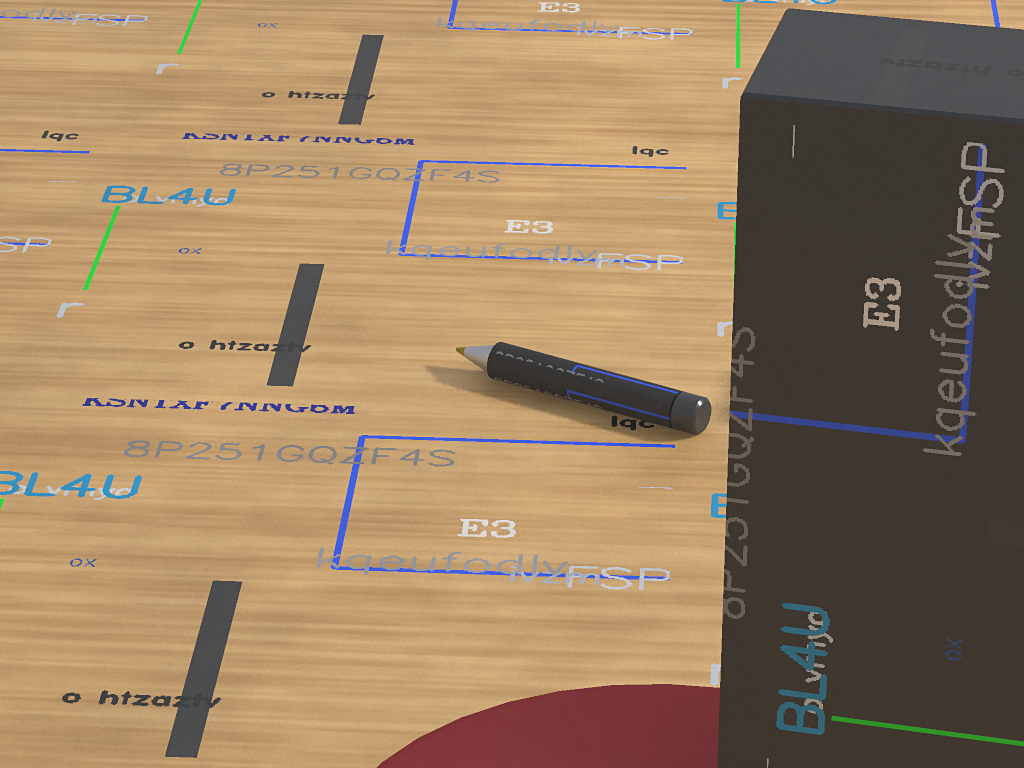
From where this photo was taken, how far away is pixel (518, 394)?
50.9 inches.

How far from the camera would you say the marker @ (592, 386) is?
50.2 inches.

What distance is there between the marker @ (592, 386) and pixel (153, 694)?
9.5 inches.

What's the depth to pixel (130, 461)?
49.0 inches.

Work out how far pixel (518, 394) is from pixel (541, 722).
10.1 inches.

